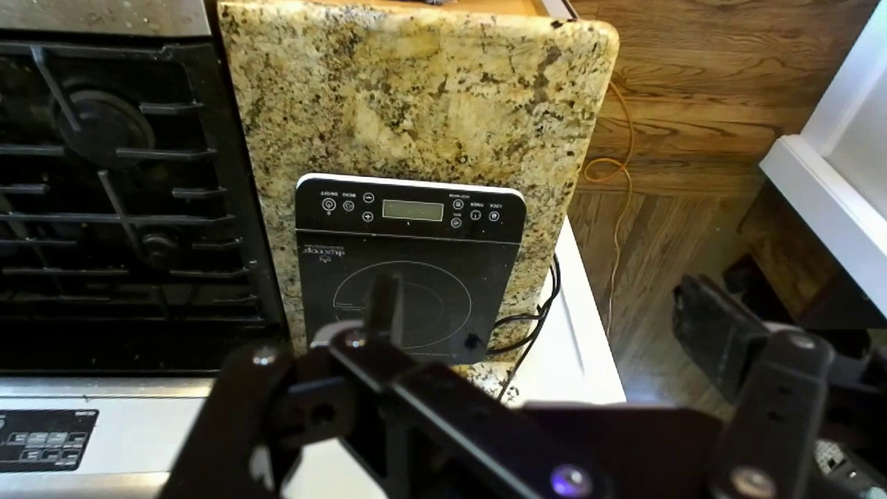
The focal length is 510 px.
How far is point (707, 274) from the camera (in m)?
2.328
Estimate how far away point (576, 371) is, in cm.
100.8
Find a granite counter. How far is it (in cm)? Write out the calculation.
Position in the image: (416, 98)
Edge pixels: (255, 176), (596, 119)
Apparent span = sqrt((596 - 255)**2 + (176 - 119)**2) = 346 px
Real span ~ 43.8 cm
Depth = focal length * real span / apparent span = 510 * 43.8 / 346 = 64.6 cm
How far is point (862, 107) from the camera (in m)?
1.582
